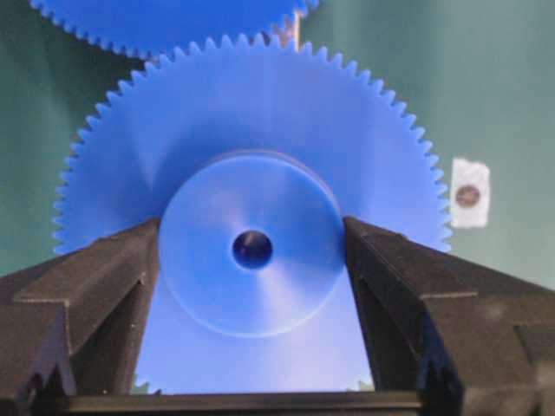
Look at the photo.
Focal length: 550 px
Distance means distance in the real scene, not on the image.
1. Quick check: how far is pixel 518,97 from pixel 494,304? Answer in a sentence.
A string stretched from pixel 518,97 to pixel 494,304 would measure 182 mm.
2. Tell me the distance from the viewpoint to pixel 494,304. Answer in a sentence.
From the lens, pixel 494,304 is about 93 mm away.
3. What's the camera depth reading for pixel 443,155? Answer in a sentence.
Looking through the camera, pixel 443,155 is about 253 mm away.
4. Estimate how far from the lens pixel 192,251 is. Answer in a sentence.
In camera coordinates, pixel 192,251 has a depth of 152 mm.
5. What's the range from the camera to pixel 460,266? Answer in a sentence.
Pixel 460,266 has a depth from the camera of 113 mm.
